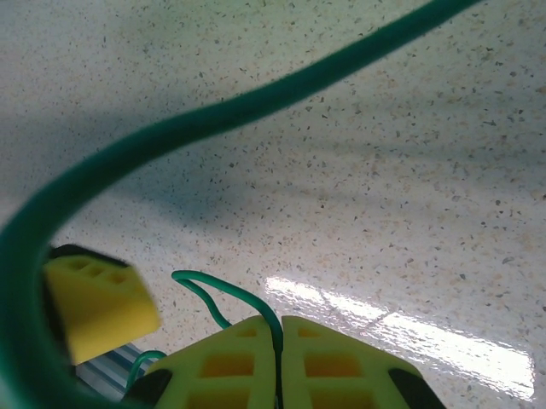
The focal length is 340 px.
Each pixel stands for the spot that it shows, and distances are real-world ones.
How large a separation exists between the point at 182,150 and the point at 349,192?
14.4 centimetres

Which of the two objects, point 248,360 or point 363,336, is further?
point 363,336

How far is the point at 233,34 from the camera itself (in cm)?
23.2

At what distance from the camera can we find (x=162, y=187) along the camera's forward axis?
0.287 meters

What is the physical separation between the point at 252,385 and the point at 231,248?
194mm

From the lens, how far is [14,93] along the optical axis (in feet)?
1.406

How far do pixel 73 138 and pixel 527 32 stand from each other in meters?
0.392

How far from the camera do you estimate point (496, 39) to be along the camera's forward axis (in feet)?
0.498

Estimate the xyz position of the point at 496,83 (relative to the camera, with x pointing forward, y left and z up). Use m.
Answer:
(0.153, -0.103, 0.058)

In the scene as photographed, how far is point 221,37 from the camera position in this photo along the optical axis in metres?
0.237

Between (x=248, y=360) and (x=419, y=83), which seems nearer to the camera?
(x=248, y=360)

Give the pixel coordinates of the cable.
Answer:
(228, 287)

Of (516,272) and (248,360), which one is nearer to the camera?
(248,360)

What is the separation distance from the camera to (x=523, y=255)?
15.3cm

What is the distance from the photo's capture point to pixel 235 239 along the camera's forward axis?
0.247 m

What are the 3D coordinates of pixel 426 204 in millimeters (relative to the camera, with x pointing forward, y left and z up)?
(174, -80, 2)

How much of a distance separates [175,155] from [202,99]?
5.2cm

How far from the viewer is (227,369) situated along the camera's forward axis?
72mm
